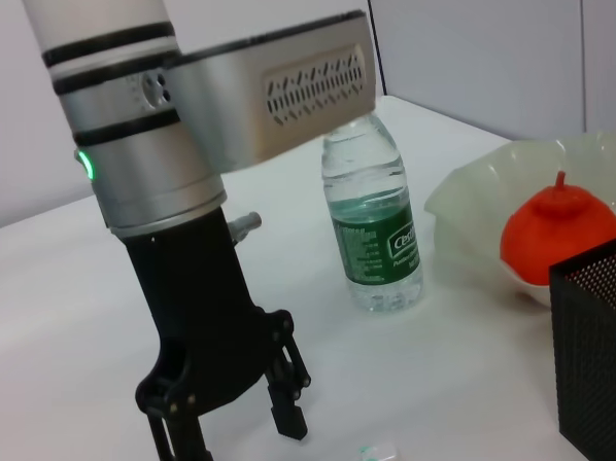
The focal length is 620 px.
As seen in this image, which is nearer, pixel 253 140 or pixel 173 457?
pixel 253 140

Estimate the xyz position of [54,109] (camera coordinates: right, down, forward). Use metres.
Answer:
(-0.322, -0.154, 0.808)

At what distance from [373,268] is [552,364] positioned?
0.13m

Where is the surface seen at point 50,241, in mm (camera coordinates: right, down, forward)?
(-301, 13, 744)

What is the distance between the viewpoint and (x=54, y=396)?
48.2 cm

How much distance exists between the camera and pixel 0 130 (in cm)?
79.4

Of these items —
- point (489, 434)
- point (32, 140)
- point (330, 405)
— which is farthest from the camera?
point (32, 140)

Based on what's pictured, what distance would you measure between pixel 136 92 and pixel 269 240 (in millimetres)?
368

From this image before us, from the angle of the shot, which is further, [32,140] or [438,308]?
[32,140]

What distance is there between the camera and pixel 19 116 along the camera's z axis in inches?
31.36

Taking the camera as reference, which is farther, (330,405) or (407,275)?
(407,275)

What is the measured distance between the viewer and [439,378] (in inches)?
15.80

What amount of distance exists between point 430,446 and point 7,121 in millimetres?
674

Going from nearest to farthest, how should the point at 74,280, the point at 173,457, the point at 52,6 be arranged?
the point at 52,6 < the point at 173,457 < the point at 74,280

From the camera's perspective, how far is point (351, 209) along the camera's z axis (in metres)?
0.43

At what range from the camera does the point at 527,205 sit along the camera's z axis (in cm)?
44.1

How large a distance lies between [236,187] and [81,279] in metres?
0.21

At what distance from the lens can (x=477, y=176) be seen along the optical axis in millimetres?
527

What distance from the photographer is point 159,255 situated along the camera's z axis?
0.28 meters

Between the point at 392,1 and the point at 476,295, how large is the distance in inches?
19.88

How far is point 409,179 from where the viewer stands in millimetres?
668

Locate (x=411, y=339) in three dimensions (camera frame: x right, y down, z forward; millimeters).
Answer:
(74, 77, 441)

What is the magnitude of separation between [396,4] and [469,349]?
556mm
